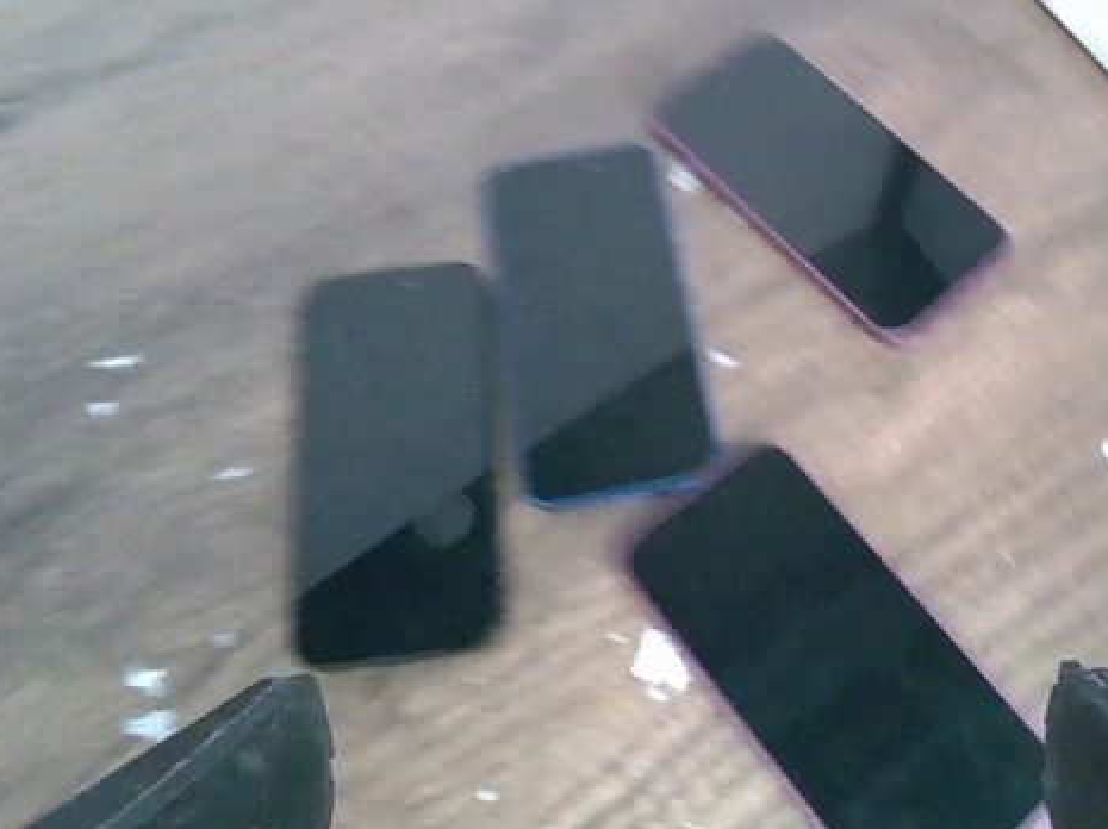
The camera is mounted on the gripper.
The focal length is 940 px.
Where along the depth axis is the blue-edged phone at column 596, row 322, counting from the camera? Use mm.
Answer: Around 349 mm.
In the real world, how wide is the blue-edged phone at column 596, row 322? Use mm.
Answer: Around 69 mm.
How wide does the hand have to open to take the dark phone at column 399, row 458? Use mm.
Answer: Around 72 mm.
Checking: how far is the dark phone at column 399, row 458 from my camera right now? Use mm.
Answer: Around 328 mm.
